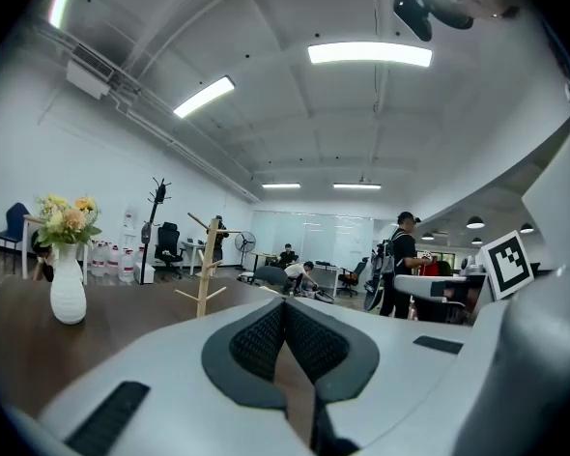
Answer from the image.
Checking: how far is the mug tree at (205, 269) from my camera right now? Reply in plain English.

About 32 cm.

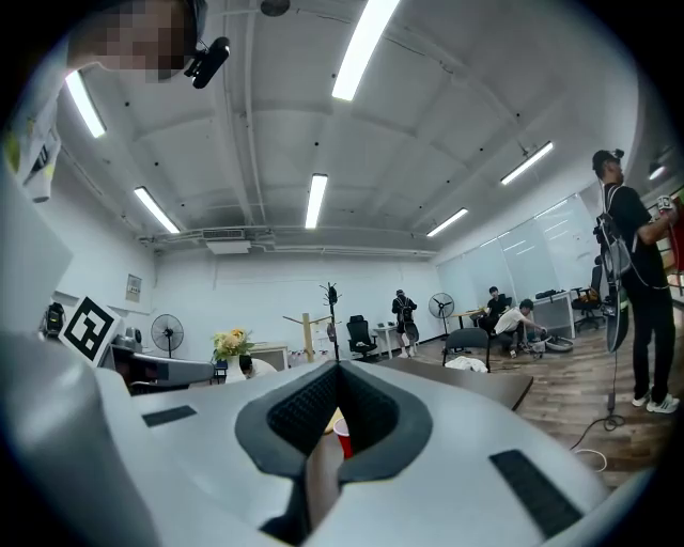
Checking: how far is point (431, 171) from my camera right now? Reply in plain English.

About 278 cm.

